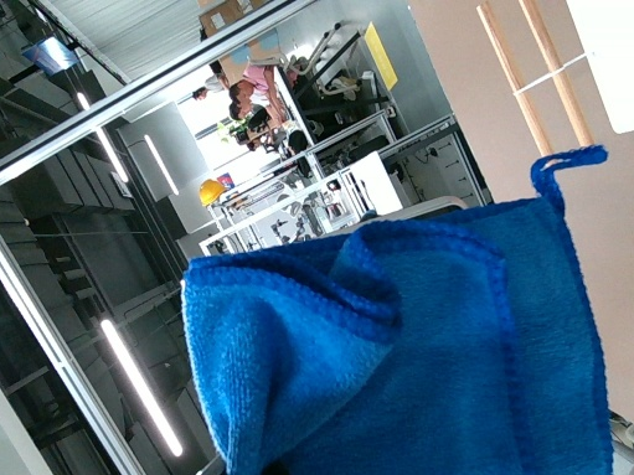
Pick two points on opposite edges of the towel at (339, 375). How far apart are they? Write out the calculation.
True span ≈ 12.7 cm
Edges: (196, 384), (601, 361)
Span in the image = sqrt((601 - 196)^2 + (384 - 361)^2) = 406 px
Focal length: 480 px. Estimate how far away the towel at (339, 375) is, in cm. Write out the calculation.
Distance from the camera = focal length * true span / span in the image = 480 * 12.7 / 406 = 15.0 cm
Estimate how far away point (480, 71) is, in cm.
93.1
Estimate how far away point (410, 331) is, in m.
0.147
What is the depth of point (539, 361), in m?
0.151
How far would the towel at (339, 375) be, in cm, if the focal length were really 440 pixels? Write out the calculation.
Distance from the camera = focal length * true span / span in the image = 440 * 12.7 / 406 = 13.8 cm
